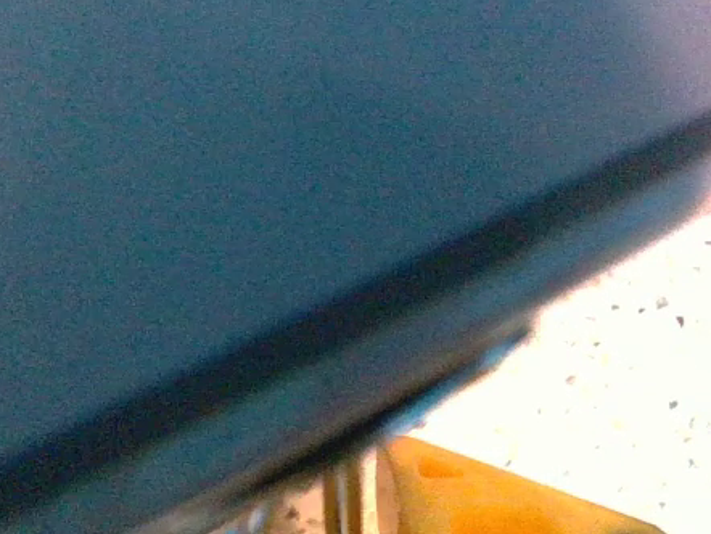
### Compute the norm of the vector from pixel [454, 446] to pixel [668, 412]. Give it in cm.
It comes to 4.7 cm.

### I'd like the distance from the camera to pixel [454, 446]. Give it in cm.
About 11.1 cm from the camera.

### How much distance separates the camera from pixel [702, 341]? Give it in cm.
Around 13.2 cm.

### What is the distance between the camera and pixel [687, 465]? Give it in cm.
I'd say 12.7 cm.

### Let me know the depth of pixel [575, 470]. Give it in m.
0.119 m from the camera.

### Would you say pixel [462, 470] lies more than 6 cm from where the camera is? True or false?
true

